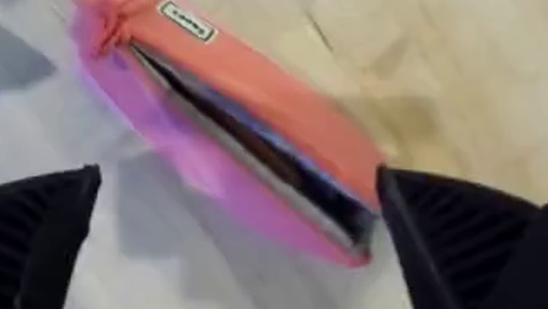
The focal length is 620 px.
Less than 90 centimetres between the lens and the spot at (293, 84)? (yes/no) Yes
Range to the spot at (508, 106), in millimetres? The camera is 423 millimetres from the spot at (508, 106).
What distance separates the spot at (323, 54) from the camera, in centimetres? About 40.5 centimetres from the camera.
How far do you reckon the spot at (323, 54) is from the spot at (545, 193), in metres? Roughly 0.179 metres in a straight line.
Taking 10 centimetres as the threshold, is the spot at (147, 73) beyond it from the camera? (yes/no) Yes
